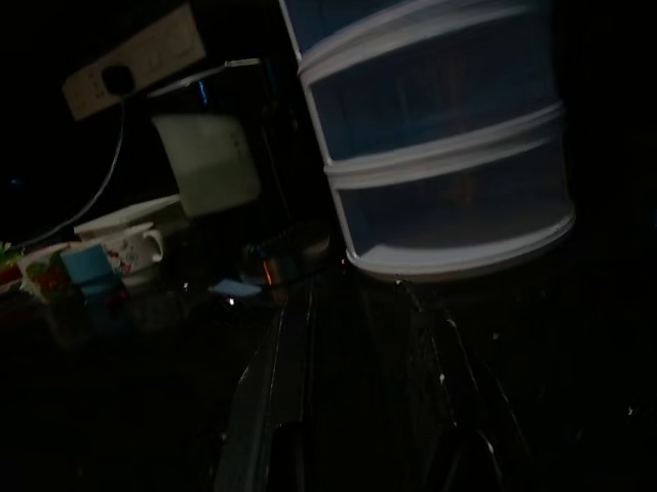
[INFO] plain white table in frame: no
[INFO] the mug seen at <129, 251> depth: 61.0 centimeters
